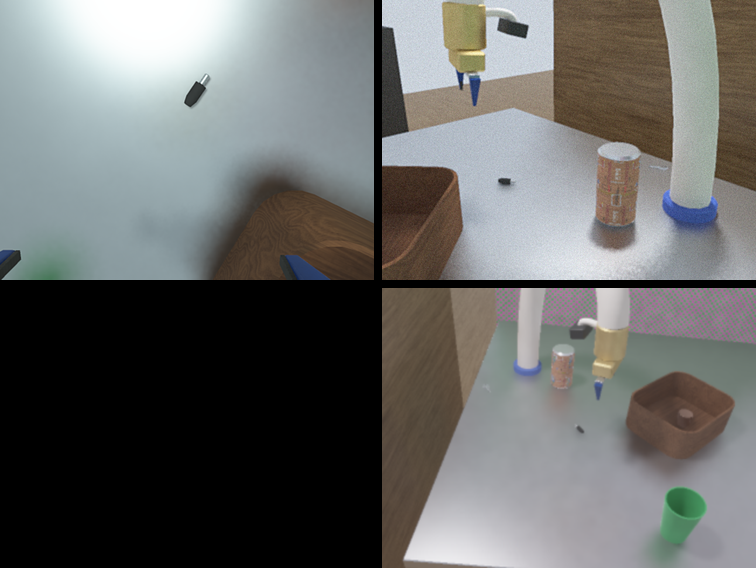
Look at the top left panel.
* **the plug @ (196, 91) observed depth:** 0.262 meters.
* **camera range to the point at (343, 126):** 0.278 meters.
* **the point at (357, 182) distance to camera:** 0.292 meters.
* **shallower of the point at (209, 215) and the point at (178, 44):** The point at (178, 44).
